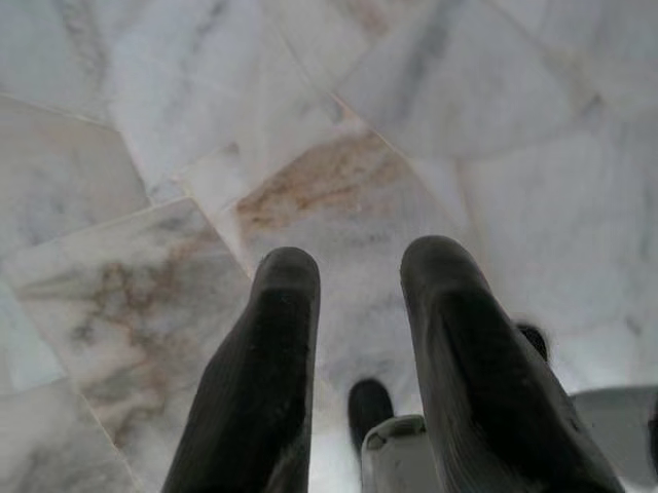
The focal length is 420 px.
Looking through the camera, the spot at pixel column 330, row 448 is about 0.64 meters away.
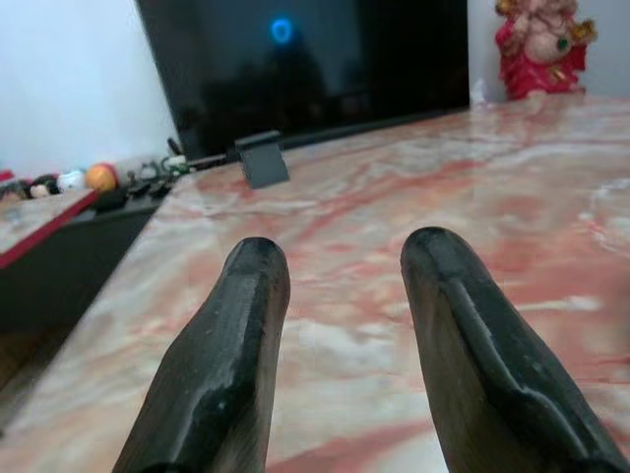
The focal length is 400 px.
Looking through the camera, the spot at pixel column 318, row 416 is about 0.22 meters away.
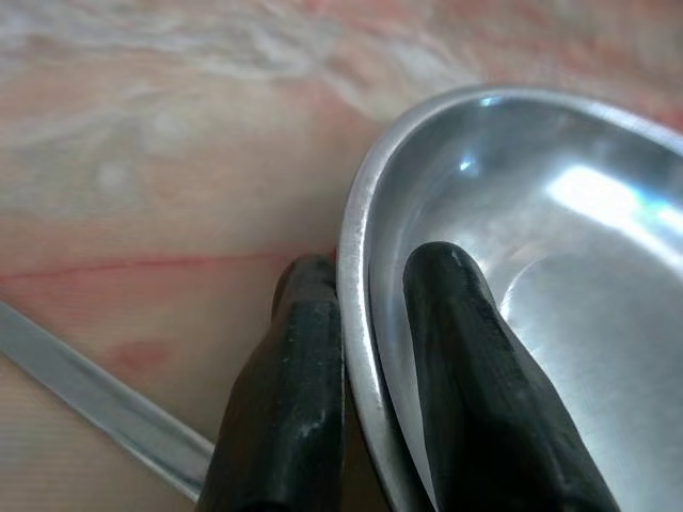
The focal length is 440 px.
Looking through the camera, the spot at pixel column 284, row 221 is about 0.13 meters away.
